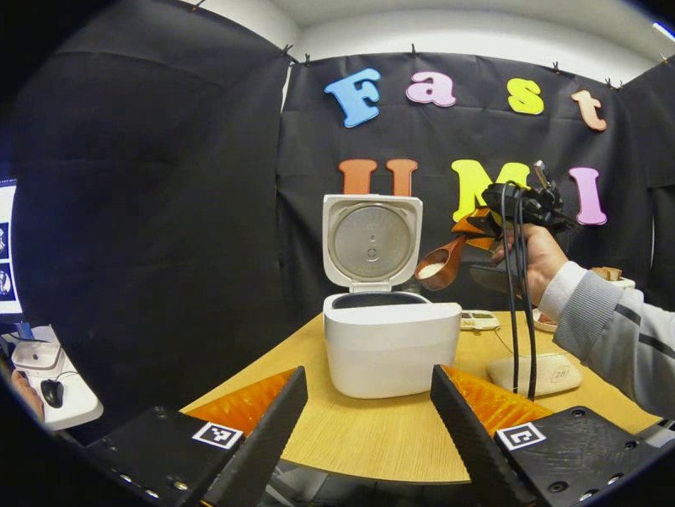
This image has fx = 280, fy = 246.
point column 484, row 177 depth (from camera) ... 92.3 centimetres.
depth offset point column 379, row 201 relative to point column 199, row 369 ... -24.8 centimetres.
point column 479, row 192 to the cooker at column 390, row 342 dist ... 85.2 centimetres.
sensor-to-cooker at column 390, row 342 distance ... 36.5 centimetres.
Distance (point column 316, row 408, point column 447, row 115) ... 123.1 centimetres.
